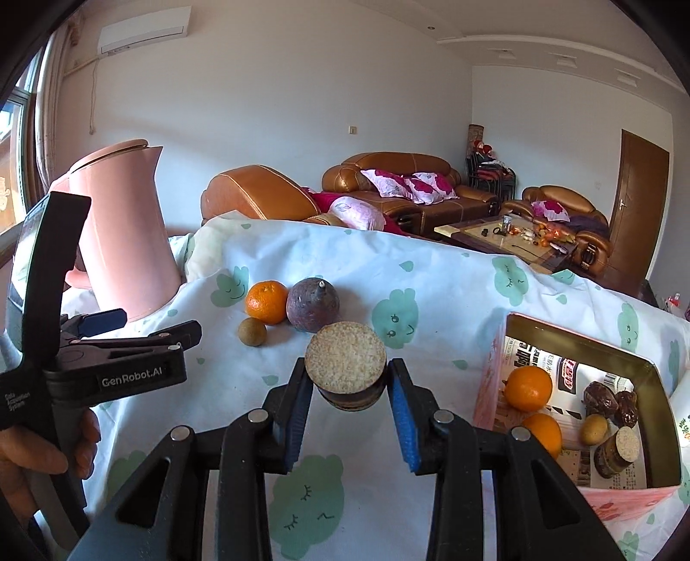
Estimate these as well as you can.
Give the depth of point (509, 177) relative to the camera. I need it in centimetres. Roughly 319.1 centimetres from the viewpoint.
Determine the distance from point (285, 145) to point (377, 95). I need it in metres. Roughly 1.320 metres.
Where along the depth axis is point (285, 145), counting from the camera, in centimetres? Around 212.1 centimetres.
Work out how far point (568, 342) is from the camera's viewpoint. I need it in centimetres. 17.8 centimetres, roughly.
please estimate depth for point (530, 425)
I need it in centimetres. 12.5 centimetres.
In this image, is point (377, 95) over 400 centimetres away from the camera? nope
